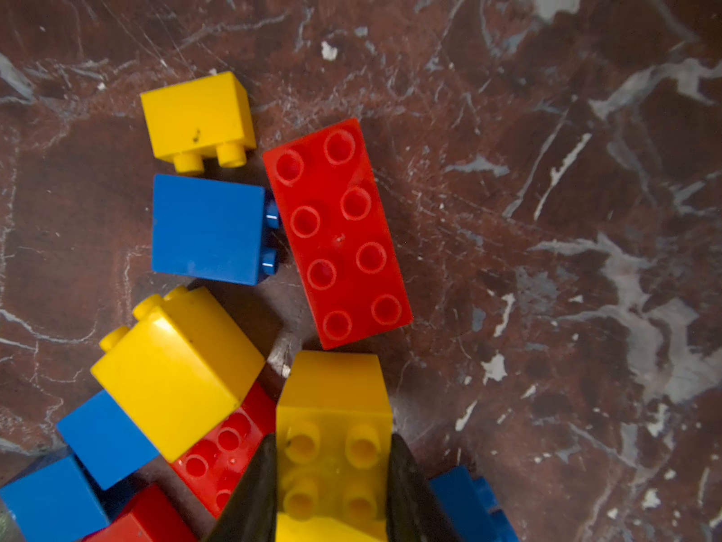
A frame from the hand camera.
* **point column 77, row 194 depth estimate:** 11.0 cm.
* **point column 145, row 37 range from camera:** 10.4 cm.
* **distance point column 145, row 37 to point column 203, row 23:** 2.2 cm.
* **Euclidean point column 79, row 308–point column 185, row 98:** 9.4 cm.
